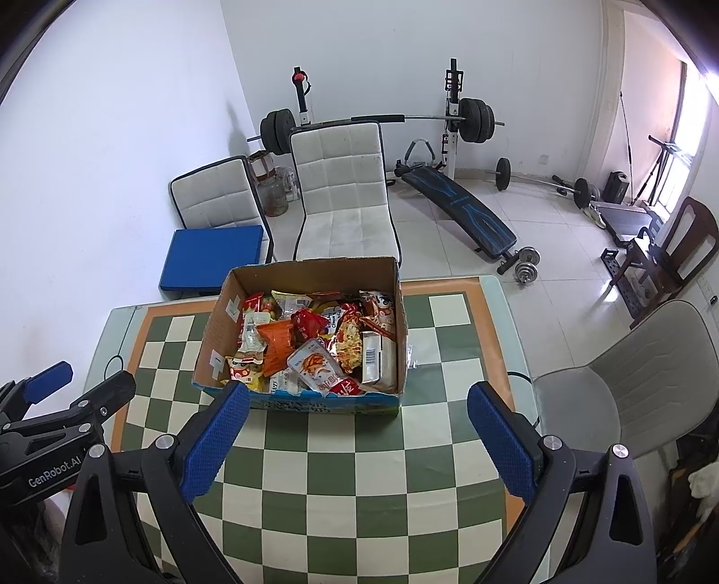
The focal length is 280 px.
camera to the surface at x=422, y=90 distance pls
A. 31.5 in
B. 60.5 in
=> B.
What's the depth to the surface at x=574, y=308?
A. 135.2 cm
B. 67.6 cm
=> A.
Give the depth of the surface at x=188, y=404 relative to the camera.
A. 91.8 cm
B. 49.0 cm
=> B.
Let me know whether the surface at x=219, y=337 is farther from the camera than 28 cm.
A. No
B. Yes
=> B.
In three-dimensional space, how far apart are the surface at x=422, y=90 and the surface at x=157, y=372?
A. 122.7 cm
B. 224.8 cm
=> B.
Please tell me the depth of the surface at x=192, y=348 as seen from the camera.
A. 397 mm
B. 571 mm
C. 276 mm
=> B.
